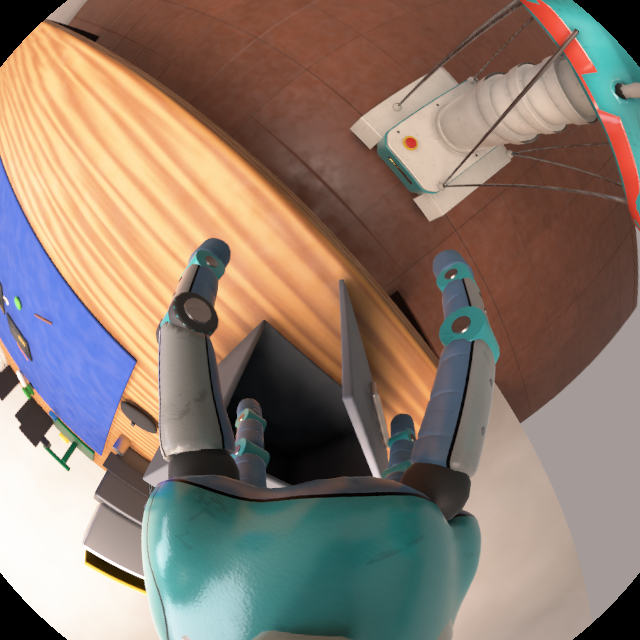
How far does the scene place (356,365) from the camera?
15.7 cm

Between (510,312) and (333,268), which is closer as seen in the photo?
(333,268)

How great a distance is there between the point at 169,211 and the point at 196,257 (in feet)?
0.766

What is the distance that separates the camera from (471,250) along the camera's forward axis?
90.5cm

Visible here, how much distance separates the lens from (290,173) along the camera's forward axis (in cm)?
81.8

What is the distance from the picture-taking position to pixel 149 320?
0.309 metres

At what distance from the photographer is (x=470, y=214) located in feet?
2.731

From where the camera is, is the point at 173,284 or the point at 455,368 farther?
the point at 173,284

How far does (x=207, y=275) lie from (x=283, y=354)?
24.4 centimetres

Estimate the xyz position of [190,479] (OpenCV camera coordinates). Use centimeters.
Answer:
(-2.2, 2.7, 3.2)

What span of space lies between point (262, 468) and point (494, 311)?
4.305 ft

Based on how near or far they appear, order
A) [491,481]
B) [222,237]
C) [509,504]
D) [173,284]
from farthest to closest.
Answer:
[491,481] → [509,504] → [173,284] → [222,237]

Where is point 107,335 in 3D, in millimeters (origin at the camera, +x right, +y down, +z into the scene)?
(-379, 28, 322)

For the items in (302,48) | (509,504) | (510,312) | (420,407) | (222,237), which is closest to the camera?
(222,237)

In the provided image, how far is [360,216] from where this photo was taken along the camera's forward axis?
0.886m

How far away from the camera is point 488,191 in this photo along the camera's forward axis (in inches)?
30.39

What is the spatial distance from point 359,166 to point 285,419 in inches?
34.34

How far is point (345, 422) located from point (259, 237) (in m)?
0.301

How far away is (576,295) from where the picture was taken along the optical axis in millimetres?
926

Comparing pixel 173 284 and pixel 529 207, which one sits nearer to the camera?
pixel 173 284

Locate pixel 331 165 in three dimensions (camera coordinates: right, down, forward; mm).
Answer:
(43, -580, 797)

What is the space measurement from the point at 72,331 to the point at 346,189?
957 millimetres

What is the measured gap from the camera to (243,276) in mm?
271
